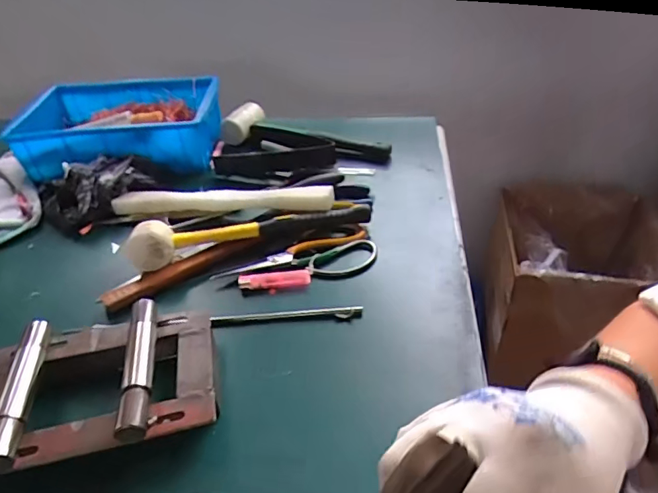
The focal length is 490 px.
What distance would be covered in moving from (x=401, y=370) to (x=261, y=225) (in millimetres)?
250

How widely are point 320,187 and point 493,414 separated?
454mm

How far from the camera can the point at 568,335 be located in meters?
1.043

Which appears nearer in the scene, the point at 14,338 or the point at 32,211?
the point at 14,338

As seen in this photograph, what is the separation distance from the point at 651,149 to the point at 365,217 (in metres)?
0.901

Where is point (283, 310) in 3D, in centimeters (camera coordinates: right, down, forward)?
(-4.7, 6.7, 50.3)

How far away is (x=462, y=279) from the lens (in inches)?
21.52

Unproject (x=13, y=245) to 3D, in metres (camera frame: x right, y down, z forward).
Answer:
(-0.404, -0.001, 0.636)

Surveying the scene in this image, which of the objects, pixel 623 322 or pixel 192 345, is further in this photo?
pixel 192 345

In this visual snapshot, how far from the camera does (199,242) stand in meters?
0.581

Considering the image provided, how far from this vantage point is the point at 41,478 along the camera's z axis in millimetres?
374

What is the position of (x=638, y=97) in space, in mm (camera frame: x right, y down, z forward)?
(763, -368, 1172)

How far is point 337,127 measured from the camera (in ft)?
3.072

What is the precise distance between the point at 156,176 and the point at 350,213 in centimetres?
31.9

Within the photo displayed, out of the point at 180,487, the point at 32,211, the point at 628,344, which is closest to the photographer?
the point at 628,344

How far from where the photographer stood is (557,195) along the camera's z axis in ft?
4.129

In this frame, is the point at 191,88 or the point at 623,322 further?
the point at 191,88

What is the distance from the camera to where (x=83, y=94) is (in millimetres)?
878

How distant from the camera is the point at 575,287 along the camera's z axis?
997mm

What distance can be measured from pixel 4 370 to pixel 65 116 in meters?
0.602

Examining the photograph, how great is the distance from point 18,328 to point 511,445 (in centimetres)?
51.7

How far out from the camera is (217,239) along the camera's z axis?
1.915 ft

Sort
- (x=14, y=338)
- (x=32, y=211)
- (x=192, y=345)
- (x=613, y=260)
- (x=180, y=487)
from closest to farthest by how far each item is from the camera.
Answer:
(x=180, y=487)
(x=192, y=345)
(x=14, y=338)
(x=32, y=211)
(x=613, y=260)
